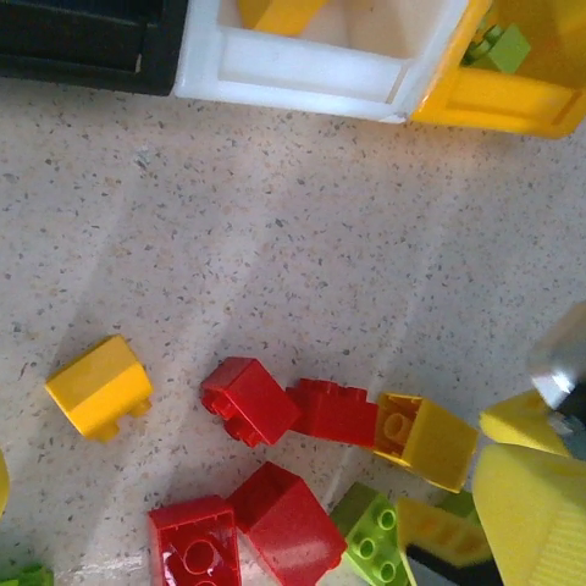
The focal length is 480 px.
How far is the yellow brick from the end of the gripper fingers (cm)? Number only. 9.0
